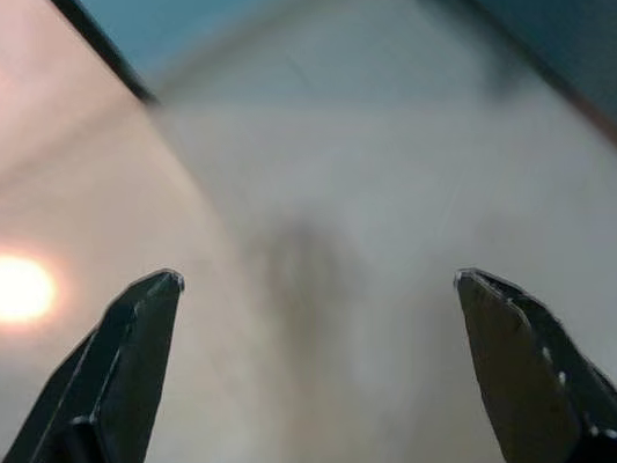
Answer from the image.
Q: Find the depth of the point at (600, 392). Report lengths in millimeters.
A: 72 millimeters
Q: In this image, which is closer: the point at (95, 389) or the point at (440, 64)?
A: the point at (95, 389)
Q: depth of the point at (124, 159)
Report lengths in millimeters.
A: 875 millimeters
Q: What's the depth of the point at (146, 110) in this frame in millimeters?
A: 901 millimeters
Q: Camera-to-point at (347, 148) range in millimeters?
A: 800 millimeters
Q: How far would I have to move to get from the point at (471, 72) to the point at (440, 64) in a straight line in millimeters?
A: 55 millimeters
